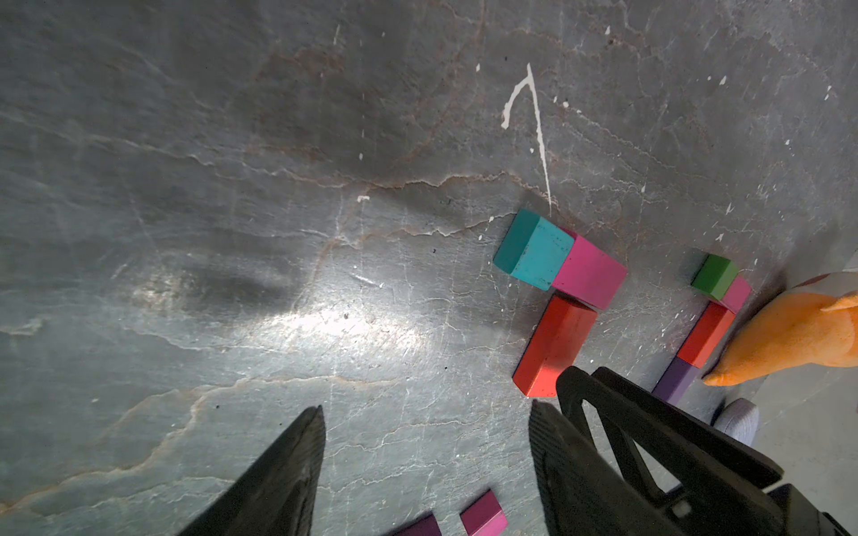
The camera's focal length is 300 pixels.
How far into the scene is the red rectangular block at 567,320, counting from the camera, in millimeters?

172 mm, roughly.

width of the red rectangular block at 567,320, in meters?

0.030 m, roughly.

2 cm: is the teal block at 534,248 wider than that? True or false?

True

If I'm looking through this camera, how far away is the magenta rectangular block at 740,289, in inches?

Around 10.8 in.

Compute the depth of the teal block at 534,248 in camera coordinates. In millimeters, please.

140 mm or so.

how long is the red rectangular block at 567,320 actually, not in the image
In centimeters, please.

I'd guess 6.0 cm.

